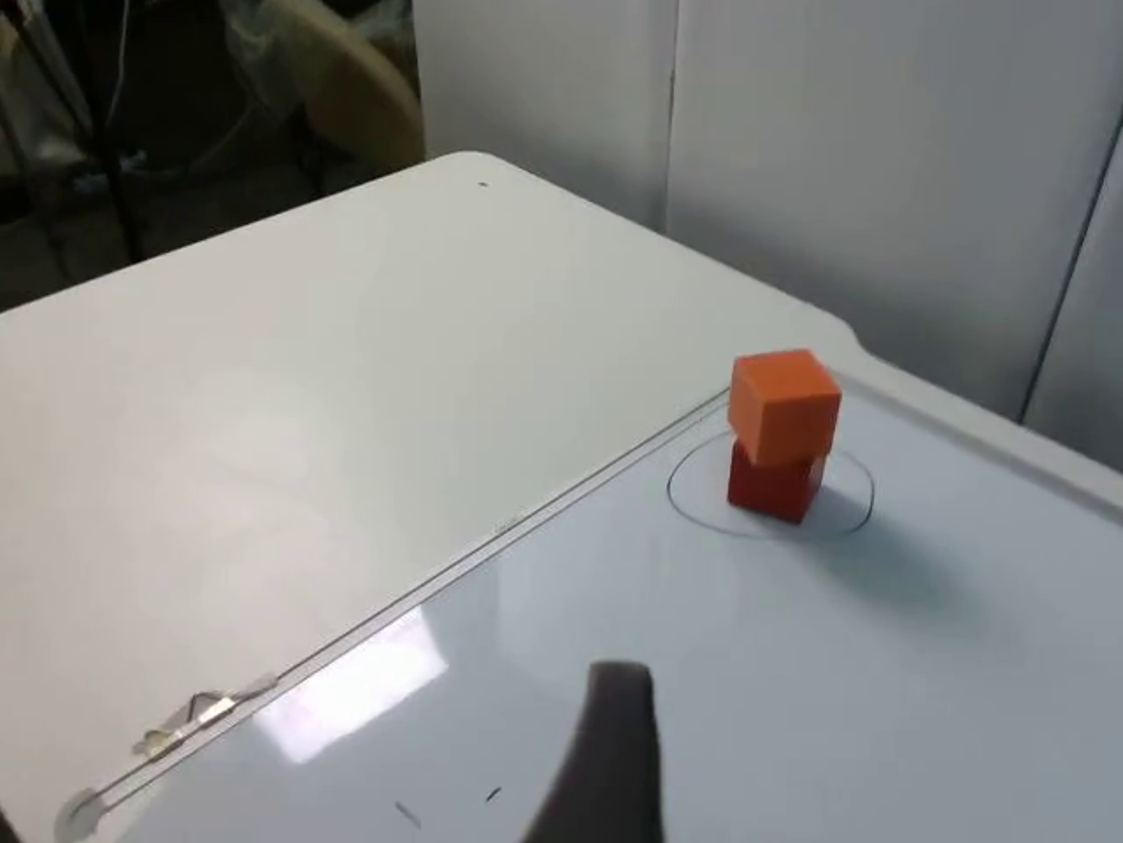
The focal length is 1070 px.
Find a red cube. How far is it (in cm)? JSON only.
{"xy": [772, 485], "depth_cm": 67.4}
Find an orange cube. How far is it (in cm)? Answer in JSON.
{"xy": [785, 401], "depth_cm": 62.2}
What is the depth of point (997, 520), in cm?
69.0
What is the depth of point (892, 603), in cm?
63.3
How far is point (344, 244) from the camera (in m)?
0.980
